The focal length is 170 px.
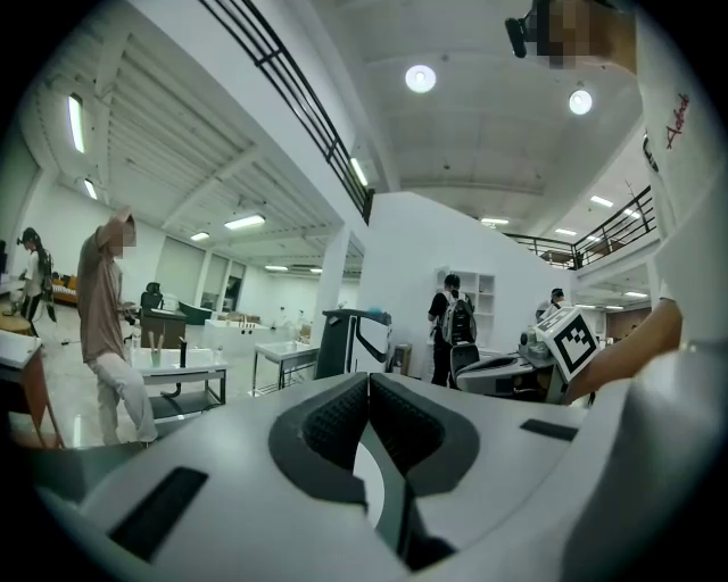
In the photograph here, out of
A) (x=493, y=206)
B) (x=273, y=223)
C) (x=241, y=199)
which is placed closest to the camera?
(x=241, y=199)

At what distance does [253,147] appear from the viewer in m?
1.35

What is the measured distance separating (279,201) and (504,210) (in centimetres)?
788.7

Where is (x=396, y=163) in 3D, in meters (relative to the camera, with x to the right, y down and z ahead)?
(1.034, -4.199, 5.046)

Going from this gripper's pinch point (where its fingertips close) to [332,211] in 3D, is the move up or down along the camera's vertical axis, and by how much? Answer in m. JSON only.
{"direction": "up", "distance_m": 1.099}

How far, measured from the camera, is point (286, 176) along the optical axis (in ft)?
6.27

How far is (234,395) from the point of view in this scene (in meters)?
1.69

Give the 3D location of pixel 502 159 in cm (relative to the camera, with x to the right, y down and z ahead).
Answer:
(410.3, -384.3, 364.0)

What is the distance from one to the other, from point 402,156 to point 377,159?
5.108ft

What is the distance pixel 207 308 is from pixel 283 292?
2707 mm

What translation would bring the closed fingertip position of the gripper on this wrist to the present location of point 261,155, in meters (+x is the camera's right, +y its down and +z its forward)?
(-1.085, -1.414, 1.240)

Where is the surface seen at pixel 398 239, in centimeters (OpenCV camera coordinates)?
(62.8, -91.5, 319.5)

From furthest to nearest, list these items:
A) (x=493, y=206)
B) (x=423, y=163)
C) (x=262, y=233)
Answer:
(x=493, y=206)
(x=423, y=163)
(x=262, y=233)

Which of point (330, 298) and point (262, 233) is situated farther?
point (262, 233)

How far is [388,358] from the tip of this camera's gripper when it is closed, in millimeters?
2330

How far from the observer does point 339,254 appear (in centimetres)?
247.9

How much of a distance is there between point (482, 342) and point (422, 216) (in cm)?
250.9

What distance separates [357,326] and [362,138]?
4242mm

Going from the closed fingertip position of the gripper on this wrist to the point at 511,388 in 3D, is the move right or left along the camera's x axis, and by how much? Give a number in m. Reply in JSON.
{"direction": "right", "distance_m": 0.172}

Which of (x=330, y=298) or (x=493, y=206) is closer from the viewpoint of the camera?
(x=330, y=298)

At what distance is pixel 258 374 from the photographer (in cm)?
245.5

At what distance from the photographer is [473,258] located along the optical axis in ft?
8.77

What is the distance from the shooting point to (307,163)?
1.58m

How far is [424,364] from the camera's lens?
8.177 ft

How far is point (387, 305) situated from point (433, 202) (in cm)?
227.0

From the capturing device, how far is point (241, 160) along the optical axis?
138.8 centimetres

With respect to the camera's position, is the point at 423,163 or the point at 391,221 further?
the point at 423,163
